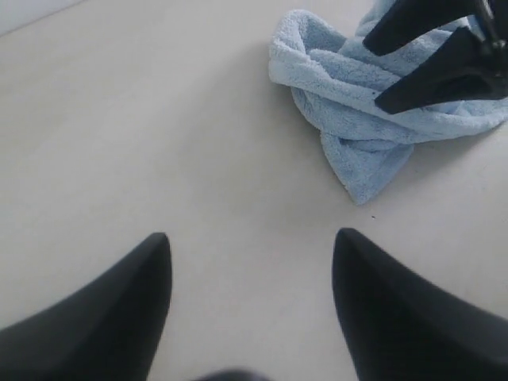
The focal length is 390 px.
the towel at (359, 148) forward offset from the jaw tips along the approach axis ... 23.7cm
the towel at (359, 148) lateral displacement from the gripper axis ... right 9.5cm
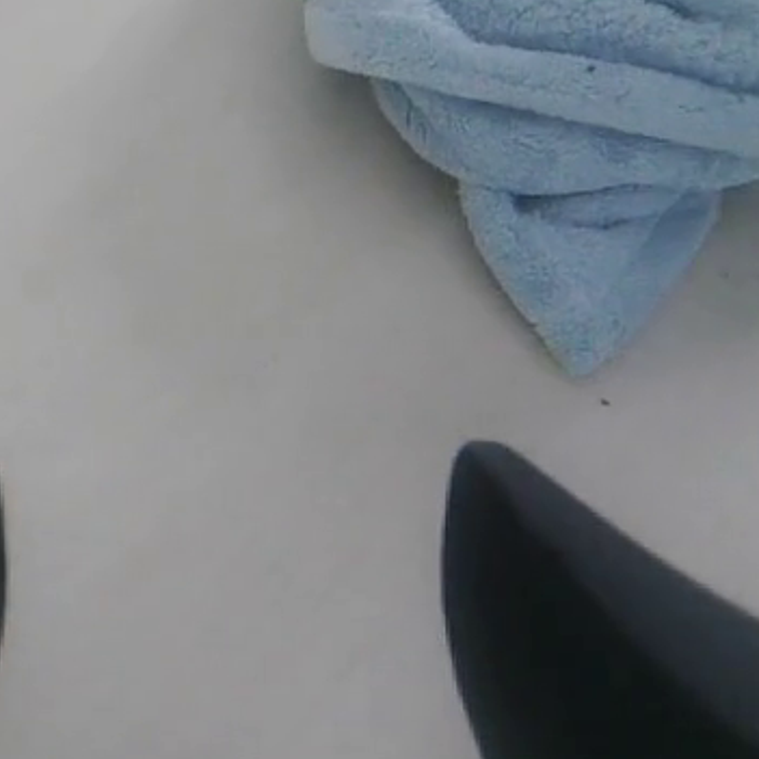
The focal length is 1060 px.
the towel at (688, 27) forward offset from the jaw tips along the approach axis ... 20.9cm
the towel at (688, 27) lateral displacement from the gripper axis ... right 12.9cm
